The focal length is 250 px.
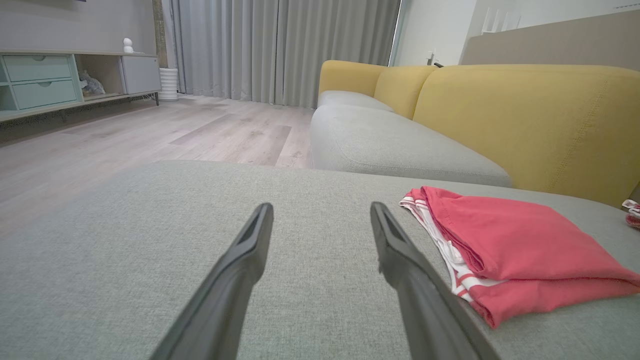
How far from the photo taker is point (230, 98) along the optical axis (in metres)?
3.543

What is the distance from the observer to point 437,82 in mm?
1371

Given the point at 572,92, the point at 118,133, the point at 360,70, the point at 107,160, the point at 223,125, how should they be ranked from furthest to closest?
the point at 360,70 > the point at 223,125 > the point at 118,133 > the point at 107,160 > the point at 572,92

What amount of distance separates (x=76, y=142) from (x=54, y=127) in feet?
1.426

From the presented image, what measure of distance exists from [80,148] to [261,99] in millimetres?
2532

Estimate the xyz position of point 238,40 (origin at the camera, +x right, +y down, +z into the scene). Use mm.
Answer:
(-1101, -2025, 3232)

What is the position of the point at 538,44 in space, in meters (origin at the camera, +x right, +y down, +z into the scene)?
(1.001, -0.672, 1.062)

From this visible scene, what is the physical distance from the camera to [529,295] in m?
0.203

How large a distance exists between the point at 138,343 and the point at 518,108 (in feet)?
3.516

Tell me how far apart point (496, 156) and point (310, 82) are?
10.082ft

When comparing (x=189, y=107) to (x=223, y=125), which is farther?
(x=189, y=107)

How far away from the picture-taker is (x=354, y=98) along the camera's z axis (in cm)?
220.3

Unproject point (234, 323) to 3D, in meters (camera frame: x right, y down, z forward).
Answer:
(-0.023, 0.036, 0.065)

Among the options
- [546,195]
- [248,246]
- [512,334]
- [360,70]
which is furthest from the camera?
[360,70]

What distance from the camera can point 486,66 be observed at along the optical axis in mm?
1069

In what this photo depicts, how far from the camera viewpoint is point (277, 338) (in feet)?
0.553

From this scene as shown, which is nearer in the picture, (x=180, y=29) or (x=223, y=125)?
(x=223, y=125)

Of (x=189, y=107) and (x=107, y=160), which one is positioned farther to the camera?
(x=189, y=107)

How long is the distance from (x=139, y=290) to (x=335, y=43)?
3.722 meters

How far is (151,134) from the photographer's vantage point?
1.702m

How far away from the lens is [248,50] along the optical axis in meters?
3.289

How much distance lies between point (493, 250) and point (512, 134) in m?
0.774

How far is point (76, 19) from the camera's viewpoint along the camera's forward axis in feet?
5.916
